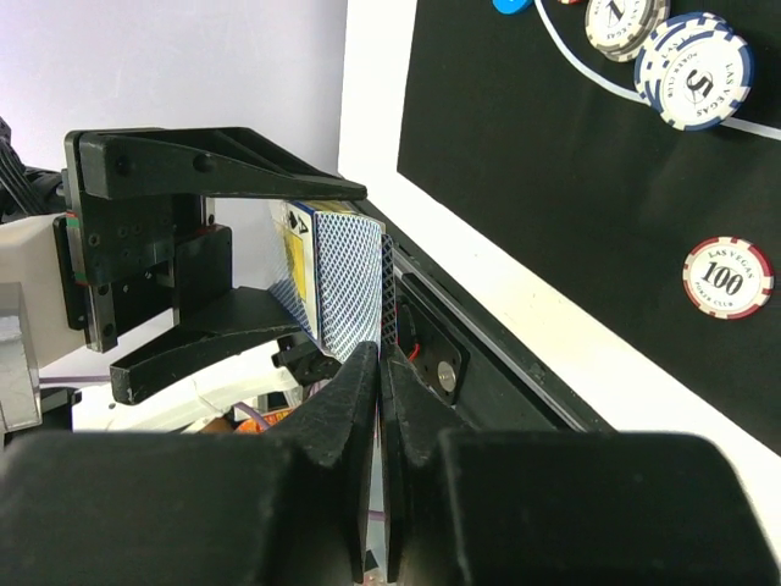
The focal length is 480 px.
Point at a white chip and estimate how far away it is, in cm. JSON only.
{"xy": [727, 275], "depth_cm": 22.7}
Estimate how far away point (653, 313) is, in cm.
26.9
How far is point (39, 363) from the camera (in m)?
0.188
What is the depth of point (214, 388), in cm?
42.9
